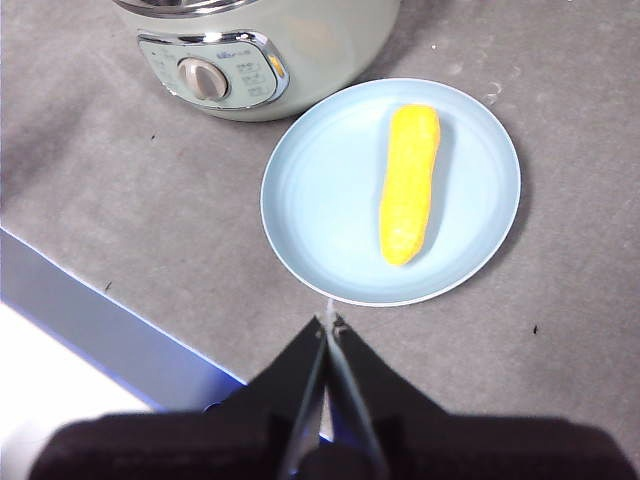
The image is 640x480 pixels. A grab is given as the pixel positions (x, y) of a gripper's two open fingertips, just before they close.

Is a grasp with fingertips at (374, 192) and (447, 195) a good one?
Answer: Yes

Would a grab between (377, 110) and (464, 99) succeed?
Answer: No

